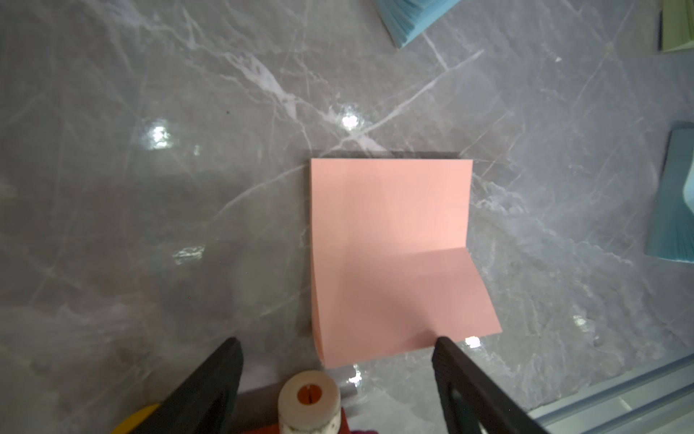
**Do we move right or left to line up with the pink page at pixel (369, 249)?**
right

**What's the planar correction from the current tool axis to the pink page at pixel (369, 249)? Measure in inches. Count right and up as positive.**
0.5, 1.0

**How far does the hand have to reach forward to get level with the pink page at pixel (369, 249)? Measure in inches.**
1.1

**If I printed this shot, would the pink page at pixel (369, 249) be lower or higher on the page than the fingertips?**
higher

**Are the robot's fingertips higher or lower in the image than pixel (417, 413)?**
higher

